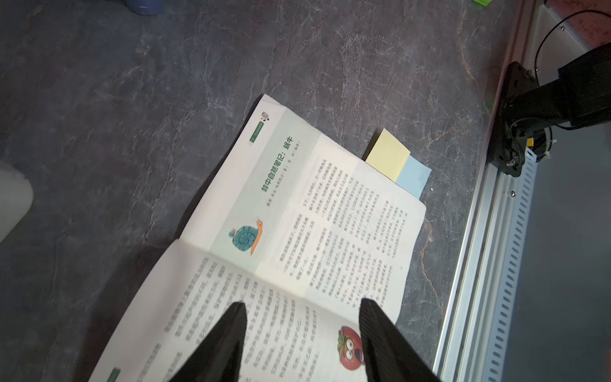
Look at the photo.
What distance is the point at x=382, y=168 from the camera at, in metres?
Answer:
0.288 metres, roughly.
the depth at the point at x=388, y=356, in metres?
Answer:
It's 0.066 metres away.
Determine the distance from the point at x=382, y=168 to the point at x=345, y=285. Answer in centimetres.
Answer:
My estimate is 14.9 centimetres.
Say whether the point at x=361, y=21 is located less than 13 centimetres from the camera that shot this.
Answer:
no
